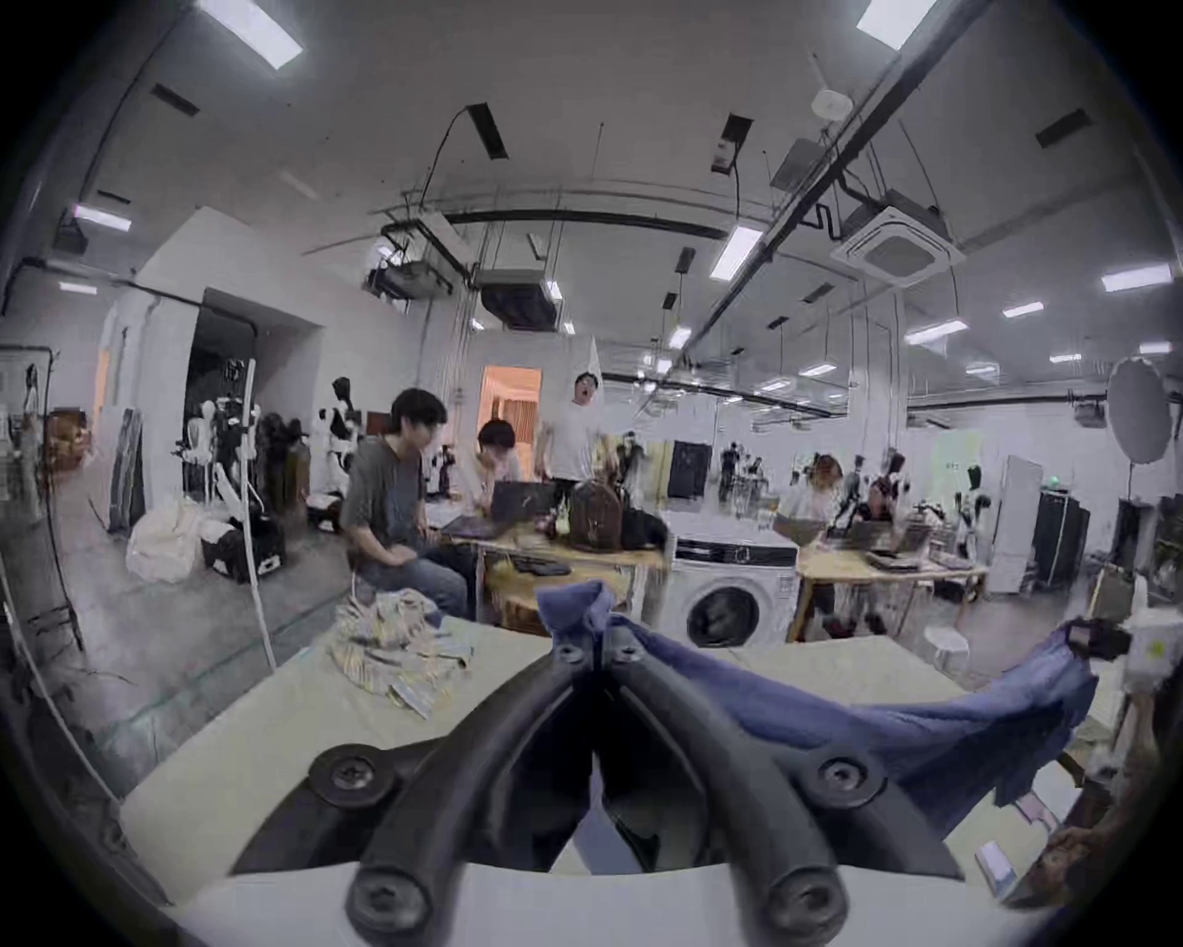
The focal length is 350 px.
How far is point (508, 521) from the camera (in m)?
1.481
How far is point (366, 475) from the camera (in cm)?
125.8
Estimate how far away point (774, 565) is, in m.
1.359
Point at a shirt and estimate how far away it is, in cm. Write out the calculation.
Location: (577, 425)
Opposite edges: (550, 439), (596, 442)
Size in pixels = sqrt((596 - 550)**2 + (442 - 439)**2) = 46 px
Real size ~ 39.4 cm
Depth = focal length * real size / size in pixels = 350 * 39.4 / 46 = 299.8 cm
